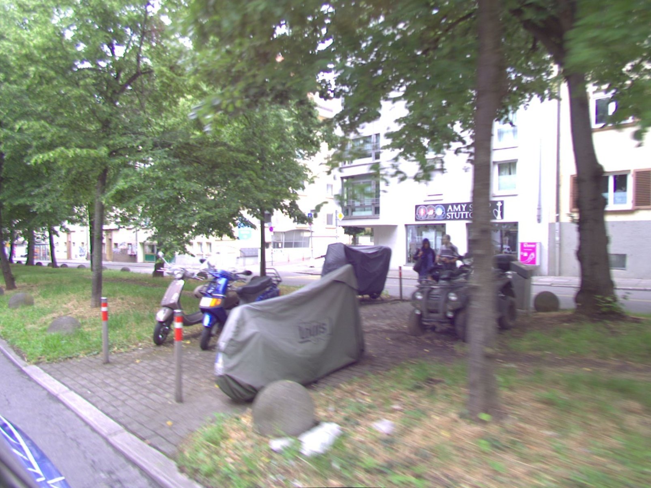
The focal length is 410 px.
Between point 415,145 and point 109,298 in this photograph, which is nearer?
point 415,145

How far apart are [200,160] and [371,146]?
7062 millimetres

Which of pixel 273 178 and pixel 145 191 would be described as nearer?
pixel 145 191

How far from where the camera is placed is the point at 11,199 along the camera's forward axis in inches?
491

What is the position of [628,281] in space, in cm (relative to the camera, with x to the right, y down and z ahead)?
(1024, 123, 1324)

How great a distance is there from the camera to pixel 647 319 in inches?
229

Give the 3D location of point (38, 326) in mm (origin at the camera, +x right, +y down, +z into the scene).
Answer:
(-5136, 1433, 7550)

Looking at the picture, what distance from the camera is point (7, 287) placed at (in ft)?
47.1

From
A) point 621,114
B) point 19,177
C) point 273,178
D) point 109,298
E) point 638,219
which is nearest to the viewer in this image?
point 621,114

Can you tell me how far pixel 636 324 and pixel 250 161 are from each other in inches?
348

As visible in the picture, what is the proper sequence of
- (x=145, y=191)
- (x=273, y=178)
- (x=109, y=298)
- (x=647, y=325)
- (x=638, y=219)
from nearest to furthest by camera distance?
(x=647, y=325) < (x=145, y=191) < (x=109, y=298) < (x=273, y=178) < (x=638, y=219)

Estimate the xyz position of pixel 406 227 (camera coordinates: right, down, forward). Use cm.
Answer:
(425, -87, 2094)

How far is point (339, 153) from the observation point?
3485mm

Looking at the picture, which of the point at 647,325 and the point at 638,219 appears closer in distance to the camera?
the point at 647,325

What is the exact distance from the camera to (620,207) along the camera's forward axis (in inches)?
568

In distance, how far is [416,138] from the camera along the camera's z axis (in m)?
3.32

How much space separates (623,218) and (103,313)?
1655 centimetres

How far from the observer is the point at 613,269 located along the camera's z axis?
14.6 m

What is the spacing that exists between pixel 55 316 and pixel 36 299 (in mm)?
2988

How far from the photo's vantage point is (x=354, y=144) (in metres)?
3.84

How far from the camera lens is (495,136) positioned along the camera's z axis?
9.96ft

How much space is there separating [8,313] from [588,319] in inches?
428

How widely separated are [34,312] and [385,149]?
8.70m
